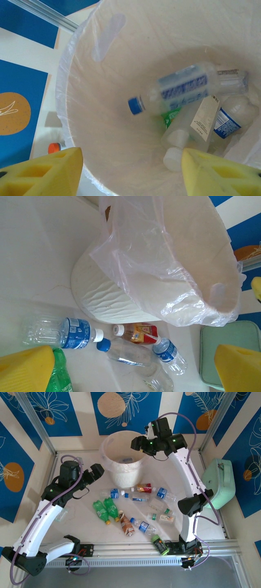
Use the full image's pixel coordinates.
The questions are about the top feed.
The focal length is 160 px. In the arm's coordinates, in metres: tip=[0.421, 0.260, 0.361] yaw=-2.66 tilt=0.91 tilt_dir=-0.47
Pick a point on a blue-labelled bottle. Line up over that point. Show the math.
Blue-labelled bottle: at (227, 120)
Going straight down, the gripper lands at: (204, 144)
Error right in the picture ≈ 0.020 m
Error up in the picture ≈ 0.043 m
Picture right, in the arm's axes = (cos(yaw), sin(yaw)) = (cos(-2.66), sin(-2.66)) = (-0.886, -0.463)
Picture up, in the arm's axes = (-sin(yaw), cos(yaw)) = (0.463, -0.886)
Move = error right * picture right + error up * picture up = 0.020 * (-0.886, -0.463) + 0.043 * (0.463, -0.886) = (0.002, -0.047) m
Goal = tip + move = (0.421, 0.260) + (0.002, -0.047) = (0.423, 0.213) m
Distance to move = sqrt(0.002^2 + (-0.047)^2) = 0.047 m
Lined up before moving (within 0.02 m)? 0.047 >= 0.02, so no
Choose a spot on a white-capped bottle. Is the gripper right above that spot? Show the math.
White-capped bottle: at (179, 149)
Going straight down, the gripper lands at: (204, 144)
Error right in the picture ≈ -0.026 m
Error up in the picture ≈ -0.006 m
Picture right, in the arm's axes = (cos(yaw), sin(yaw)) = (cos(-2.66), sin(-2.66)) = (-0.886, -0.463)
Picture up, in the arm's axes = (-sin(yaw), cos(yaw)) = (0.463, -0.886)
Move = error right * picture right + error up * picture up = -0.026 * (-0.886, -0.463) + (-0.006) * (0.463, -0.886) = (0.020, 0.017) m
Goal = tip + move = (0.421, 0.260) + (0.020, 0.017) = (0.441, 0.277) m
Distance to move = sqrt(0.020^2 + 0.017^2) = 0.026 m
Lined up (within 0.02 m)? 0.026 >= 0.02, so no
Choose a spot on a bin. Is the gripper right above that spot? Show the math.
Bin: at (101, 135)
Going straight down, the gripper lands at: (204, 144)
Error right in the picture ≈ -0.135 m
Error up in the picture ≈ 0.013 m
Picture right, in the arm's axes = (cos(yaw), sin(yaw)) = (cos(-2.66), sin(-2.66)) = (-0.886, -0.463)
Picture up, in the arm's axes = (-sin(yaw), cos(yaw)) = (0.463, -0.886)
Move = error right * picture right + error up * picture up = -0.135 * (-0.886, -0.463) + 0.013 * (0.463, -0.886) = (0.126, 0.051) m
Goal = tip + move = (0.421, 0.260) + (0.126, 0.051) = (0.547, 0.311) m
Distance to move = sqrt(0.126^2 + 0.051^2) = 0.136 m
Lined up (within 0.02 m)? 0.136 >= 0.02, so no
